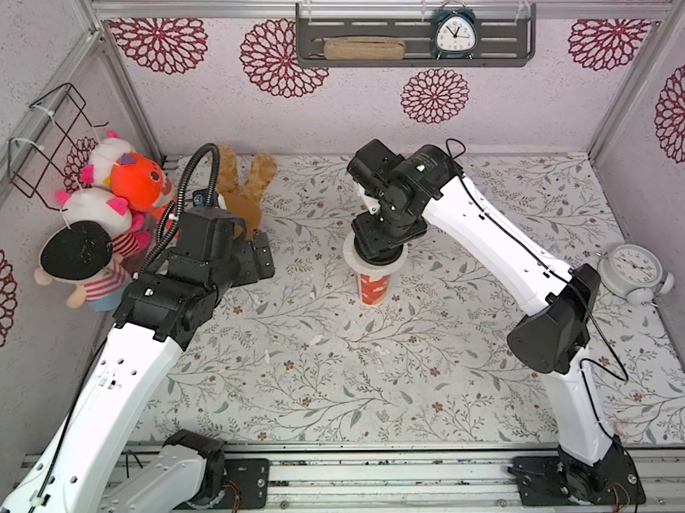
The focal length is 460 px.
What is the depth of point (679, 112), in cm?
97.4
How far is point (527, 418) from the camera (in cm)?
82.4
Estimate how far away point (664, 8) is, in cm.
95.1
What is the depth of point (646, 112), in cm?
108.0
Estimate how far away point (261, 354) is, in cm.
89.9
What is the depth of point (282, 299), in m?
0.974
